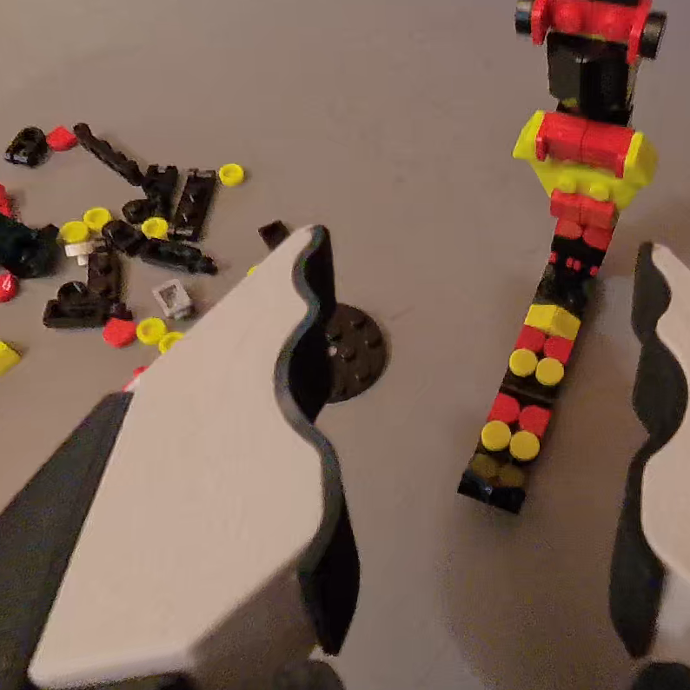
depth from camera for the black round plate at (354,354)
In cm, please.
It's roughly 21.1 cm from the lens.
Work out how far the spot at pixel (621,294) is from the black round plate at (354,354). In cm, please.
Best guess: 8.8 cm.
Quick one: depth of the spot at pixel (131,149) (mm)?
It's roughly 260 mm from the lens.
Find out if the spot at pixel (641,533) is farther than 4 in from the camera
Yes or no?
no
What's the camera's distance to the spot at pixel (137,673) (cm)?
Roughly 6.8 cm from the viewpoint.
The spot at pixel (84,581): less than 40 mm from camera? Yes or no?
no
